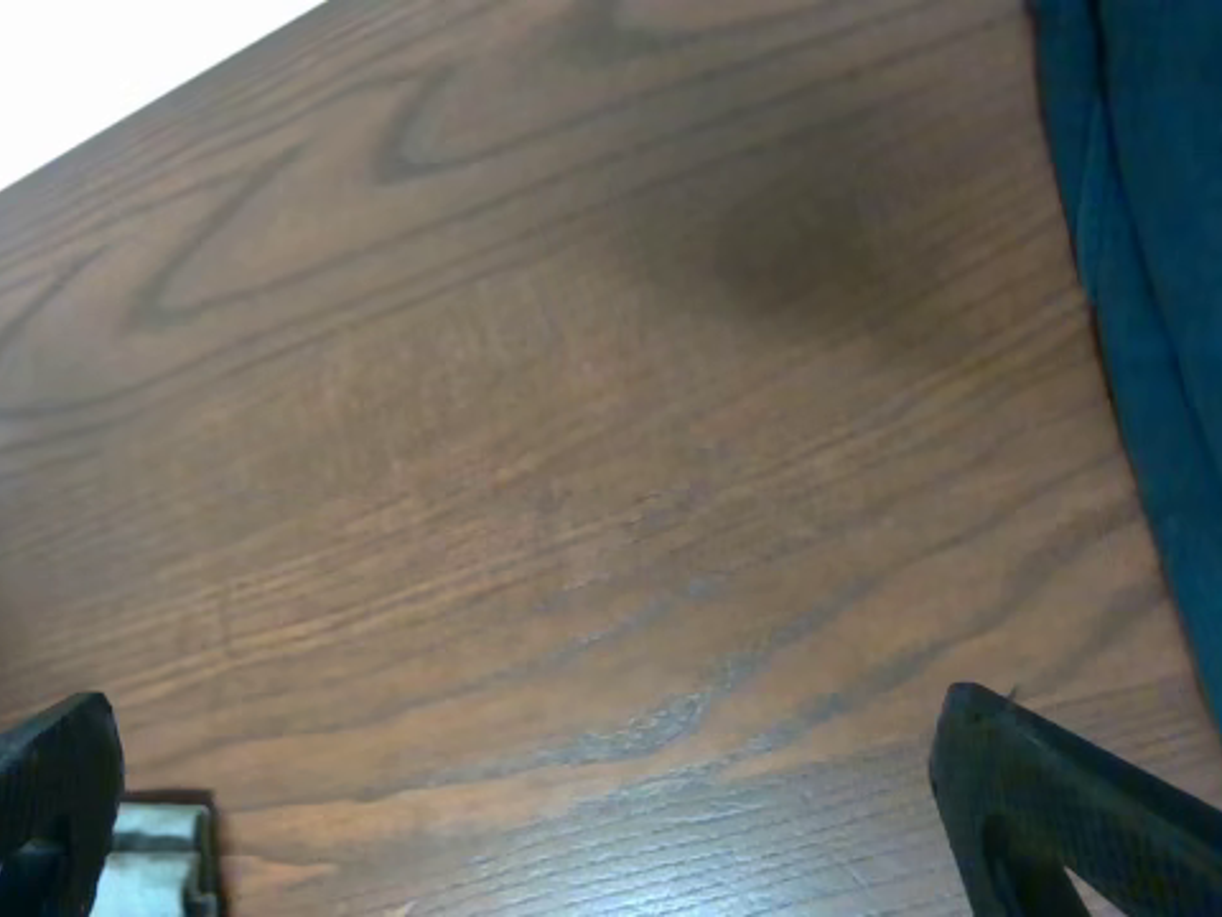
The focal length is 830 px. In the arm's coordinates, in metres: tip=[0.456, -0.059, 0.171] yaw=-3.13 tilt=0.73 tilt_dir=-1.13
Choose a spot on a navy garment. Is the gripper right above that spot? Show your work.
Navy garment: pixel (1192, 87)
Spot straight below the gripper: (722, 684)
Error right in the picture ≈ 0.141 m
Error up in the picture ≈ 0.167 m
Picture right, in the arm's axes = (cos(yaw), sin(yaw)) = (cos(-3.13), sin(-3.13)) = (-1.000, -0.012)
Picture up, in the arm's axes = (-sin(yaw), cos(yaw)) = (0.012, -1.000)
Move = error right × picture right + error up × picture up = 0.141 × (-1.000, -0.012) + 0.167 × (0.012, -1.000) = (-0.139, -0.169) m
Target = tip + move = (0.456, -0.059) + (-0.139, -0.169) = (0.317, -0.228) m
Length of the move = √((-0.139)² + (-0.169)²) = 0.219 m
Lined up (within 0.02 m)? 0.219 ≥ 0.02, so no
